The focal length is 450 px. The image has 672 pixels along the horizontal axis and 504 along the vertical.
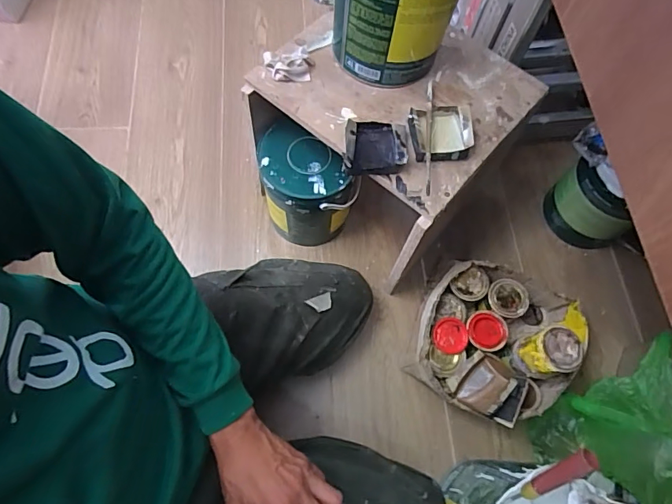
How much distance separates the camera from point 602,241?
925 millimetres

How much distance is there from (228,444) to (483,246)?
0.666 meters

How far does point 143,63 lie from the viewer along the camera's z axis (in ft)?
3.403

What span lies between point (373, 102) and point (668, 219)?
45.5 centimetres

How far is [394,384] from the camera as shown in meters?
0.854

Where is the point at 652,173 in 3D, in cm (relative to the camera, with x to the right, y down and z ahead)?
(20.4, -5.0, 29.3)

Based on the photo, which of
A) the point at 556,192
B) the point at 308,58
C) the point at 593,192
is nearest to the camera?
the point at 308,58

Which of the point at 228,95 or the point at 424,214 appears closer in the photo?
the point at 424,214

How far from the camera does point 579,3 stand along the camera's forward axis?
13.89 inches

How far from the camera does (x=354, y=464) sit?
0.574 metres

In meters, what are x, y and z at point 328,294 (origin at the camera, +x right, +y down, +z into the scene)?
(-0.011, 0.067, 0.714)

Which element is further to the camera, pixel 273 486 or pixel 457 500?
pixel 457 500

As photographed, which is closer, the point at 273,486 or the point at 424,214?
the point at 273,486

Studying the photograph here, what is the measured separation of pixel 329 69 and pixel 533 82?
0.310 meters

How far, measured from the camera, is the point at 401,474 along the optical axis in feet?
1.927

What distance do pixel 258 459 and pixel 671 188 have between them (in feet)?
1.312

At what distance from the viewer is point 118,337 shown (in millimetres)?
418

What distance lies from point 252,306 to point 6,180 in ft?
1.196

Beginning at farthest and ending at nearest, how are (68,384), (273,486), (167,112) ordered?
(167,112) > (273,486) > (68,384)

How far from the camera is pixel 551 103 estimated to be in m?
1.017

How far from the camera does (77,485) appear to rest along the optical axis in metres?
0.333

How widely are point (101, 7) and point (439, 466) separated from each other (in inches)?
48.13

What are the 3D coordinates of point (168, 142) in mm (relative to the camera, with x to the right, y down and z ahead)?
(-354, -231, 960)
